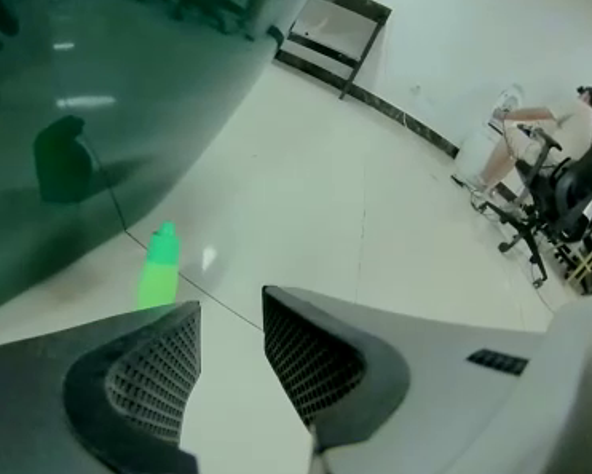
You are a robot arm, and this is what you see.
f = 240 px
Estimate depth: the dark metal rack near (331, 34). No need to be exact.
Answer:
176 centimetres
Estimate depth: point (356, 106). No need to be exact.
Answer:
194 centimetres
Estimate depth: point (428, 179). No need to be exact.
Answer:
143 centimetres
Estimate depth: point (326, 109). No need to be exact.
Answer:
145 centimetres
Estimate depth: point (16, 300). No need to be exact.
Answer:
22 centimetres
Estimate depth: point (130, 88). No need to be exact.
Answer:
14 centimetres
